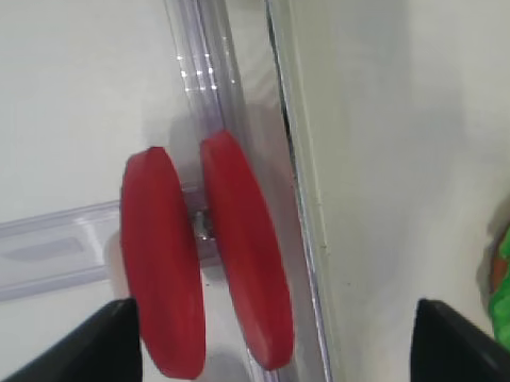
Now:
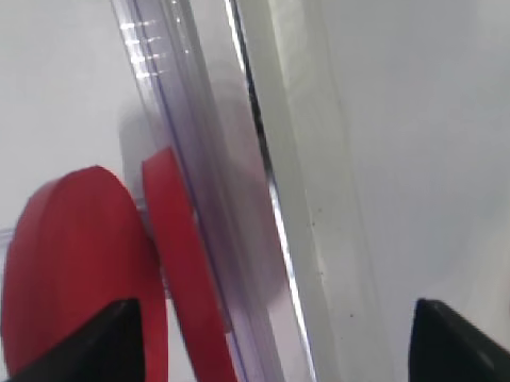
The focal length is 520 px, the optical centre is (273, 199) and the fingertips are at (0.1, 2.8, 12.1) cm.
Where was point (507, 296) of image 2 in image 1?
[472, 268]
